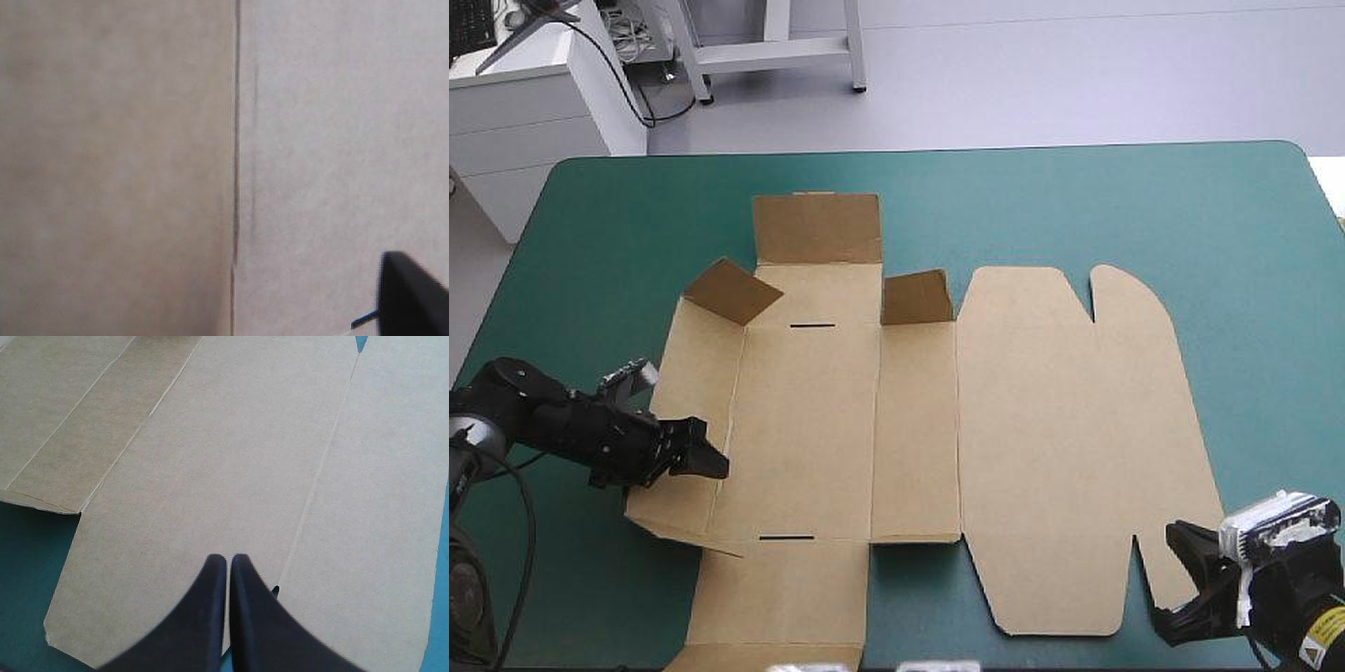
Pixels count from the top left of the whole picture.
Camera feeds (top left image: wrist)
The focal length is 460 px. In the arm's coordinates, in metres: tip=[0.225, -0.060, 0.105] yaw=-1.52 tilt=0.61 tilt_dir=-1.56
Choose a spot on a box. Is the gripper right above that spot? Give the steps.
Box: pixel (356, 136)
Going straight down, the gripper lands at: (211, 231)
Gap right in the picture ≈ 0.065 m
Gap up in the picture ≈ 0.019 m
Picture right, in the arm's axes = (cos(yaw), sin(yaw)) = (cos(-1.52), sin(-1.52)) = (0.051, -0.999)
Picture up, in the arm's axes = (-sin(yaw), cos(yaw)) = (0.999, 0.051)
Move = gap right · picture right + gap up · picture up = 0.065 · (0.051, -0.999) + 0.019 · (0.999, 0.051) = (0.022, -0.064) m
New position = tip + move = (0.225, -0.060) + (0.022, -0.064) = (0.247, -0.124) m
Length of the move = √(0.022² + (-0.064)²) = 0.068 m
Lined up (within 0.02 m)? 0.068 ≥ 0.02, so no
